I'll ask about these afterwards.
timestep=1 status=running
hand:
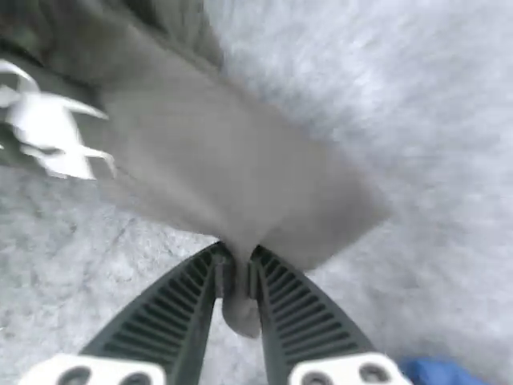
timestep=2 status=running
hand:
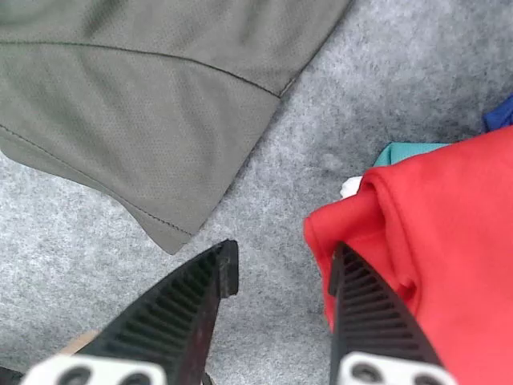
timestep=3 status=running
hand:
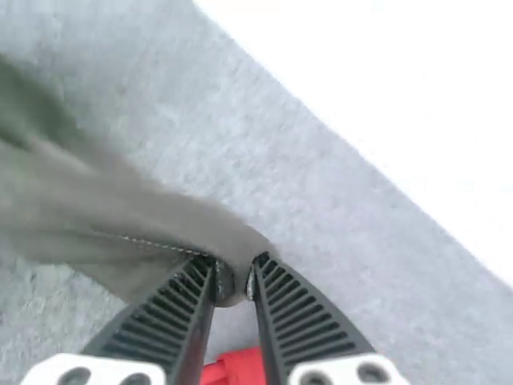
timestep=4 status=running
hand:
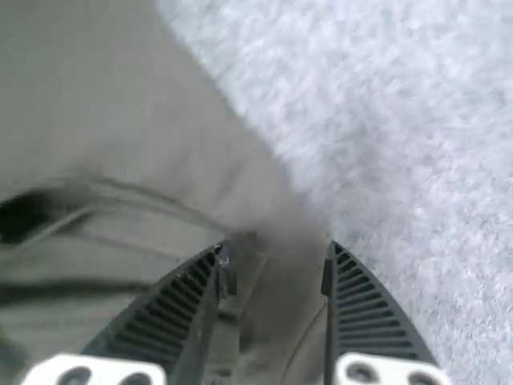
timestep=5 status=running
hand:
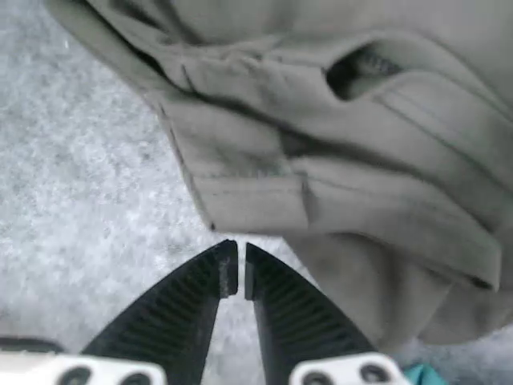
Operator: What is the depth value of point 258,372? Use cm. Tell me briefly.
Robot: Close to 20.4 centimetres.
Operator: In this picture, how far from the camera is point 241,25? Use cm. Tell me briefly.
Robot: Approximately 11.5 centimetres.
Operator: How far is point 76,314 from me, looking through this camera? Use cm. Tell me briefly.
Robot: Looks like 18.9 centimetres.
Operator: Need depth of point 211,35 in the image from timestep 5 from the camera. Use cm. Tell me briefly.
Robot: 11.7 centimetres.
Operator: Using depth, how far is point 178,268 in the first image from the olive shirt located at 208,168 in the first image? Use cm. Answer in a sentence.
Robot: It comes to 5.8 centimetres.
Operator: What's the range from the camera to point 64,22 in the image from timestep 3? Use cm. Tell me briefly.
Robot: Around 36.5 centimetres.
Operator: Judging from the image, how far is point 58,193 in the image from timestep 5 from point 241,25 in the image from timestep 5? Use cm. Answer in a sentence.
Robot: My estimate is 10.6 centimetres.
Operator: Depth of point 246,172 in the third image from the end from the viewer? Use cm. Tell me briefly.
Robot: Roughly 41.2 centimetres from the viewpoint.
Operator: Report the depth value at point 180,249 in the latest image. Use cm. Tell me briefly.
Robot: Roughly 16.8 centimetres.
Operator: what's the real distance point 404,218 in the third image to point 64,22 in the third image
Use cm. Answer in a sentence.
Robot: The distance is about 47.5 centimetres.
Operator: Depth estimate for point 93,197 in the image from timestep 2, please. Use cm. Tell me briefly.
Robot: About 19.0 centimetres.
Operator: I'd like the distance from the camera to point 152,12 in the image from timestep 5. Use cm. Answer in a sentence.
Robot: It's about 11.6 centimetres away.
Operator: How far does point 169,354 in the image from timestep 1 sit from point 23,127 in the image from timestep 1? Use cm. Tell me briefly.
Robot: Just about 11.6 centimetres.
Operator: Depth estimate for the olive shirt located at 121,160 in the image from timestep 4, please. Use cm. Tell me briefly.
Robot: 14.8 centimetres from the camera.
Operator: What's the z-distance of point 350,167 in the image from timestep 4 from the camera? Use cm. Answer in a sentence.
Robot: It's about 18.4 centimetres away.
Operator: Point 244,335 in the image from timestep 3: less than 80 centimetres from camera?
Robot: Yes.
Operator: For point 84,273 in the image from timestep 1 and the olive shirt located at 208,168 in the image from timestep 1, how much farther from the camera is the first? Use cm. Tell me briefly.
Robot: Around 4.5 centimetres deeper.
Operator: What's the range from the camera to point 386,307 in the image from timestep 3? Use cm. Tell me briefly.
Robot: Around 44.2 centimetres.
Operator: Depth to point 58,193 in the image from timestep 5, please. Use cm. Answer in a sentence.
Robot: It's 15.6 centimetres away.
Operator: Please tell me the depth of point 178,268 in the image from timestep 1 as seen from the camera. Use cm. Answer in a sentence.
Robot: I'd estimate 10.8 centimetres.
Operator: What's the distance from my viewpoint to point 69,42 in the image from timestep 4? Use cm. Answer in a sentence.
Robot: It's about 13.9 centimetres away.
